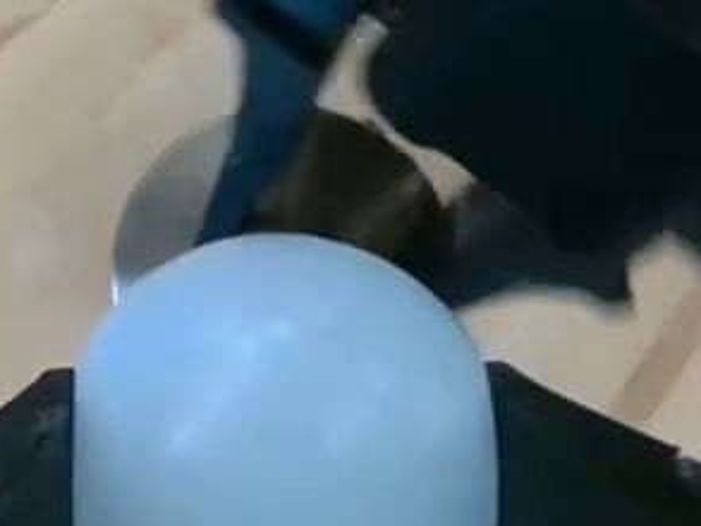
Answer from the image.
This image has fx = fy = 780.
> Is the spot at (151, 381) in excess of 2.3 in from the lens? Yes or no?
yes
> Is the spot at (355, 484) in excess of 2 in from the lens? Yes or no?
yes
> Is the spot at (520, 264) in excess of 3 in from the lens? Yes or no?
yes
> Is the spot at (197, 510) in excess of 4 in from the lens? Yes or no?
no
